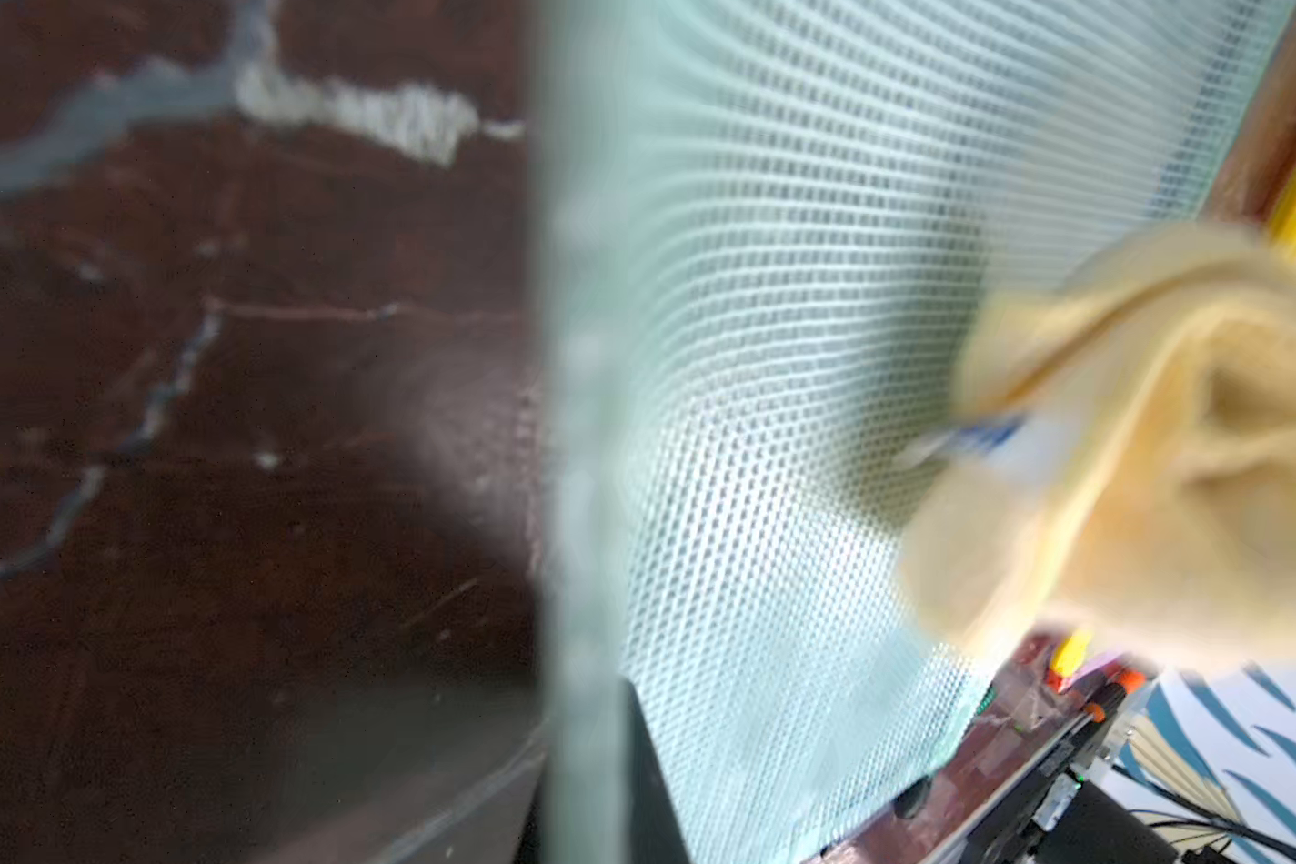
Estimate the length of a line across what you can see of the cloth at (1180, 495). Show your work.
Actual size ≈ 7.3 cm
Opposite edges: (1180, 220), (1181, 669)
Apparent size = √((1181 - 1180)² + (669 - 220)²) = 449 px
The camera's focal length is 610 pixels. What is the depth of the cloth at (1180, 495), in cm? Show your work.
Distance from the camera = focal length × actual size / apparent size = 610 × 7.3 / 449 = 9.9 cm
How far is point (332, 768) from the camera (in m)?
0.079
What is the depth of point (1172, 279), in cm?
10.0
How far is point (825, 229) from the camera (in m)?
0.084
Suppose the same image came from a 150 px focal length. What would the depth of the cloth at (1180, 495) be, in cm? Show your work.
Distance from the camera = focal length × actual size / apparent size = 150 × 7.3 / 449 = 2.4 cm
